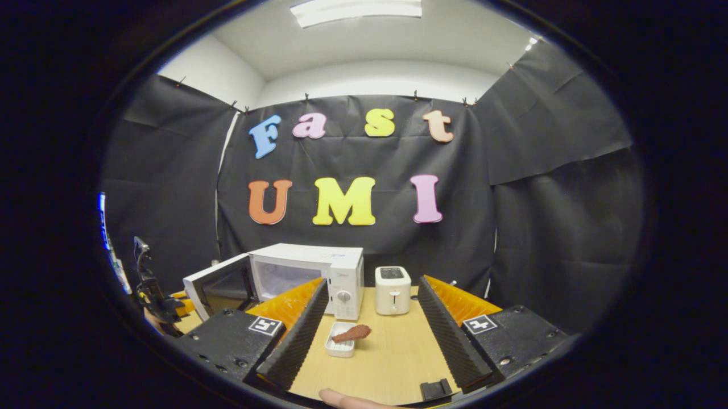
Estimate the distance that separates the spot at pixel (306, 194) and the spot at pixel (346, 76). (Unit: inches) Answer: 51.5 in
Please determine how far apart the spot at pixel (440, 105) and the spot at pixel (499, 255) are. (Unit: inches) Answer: 48.0 in
Tell me if the spot at pixel (346, 76) is nearer to the camera than 20 in. Answer: no
Can you tell how far the spot at pixel (440, 105) is from the camera in inches? Answer: 41.9 in
I'd like the distance from the camera to the spot at pixel (474, 124). (Unit: inches) Answer: 39.3 in
Under 20 in from the camera, the spot at pixel (246, 168)? Answer: no
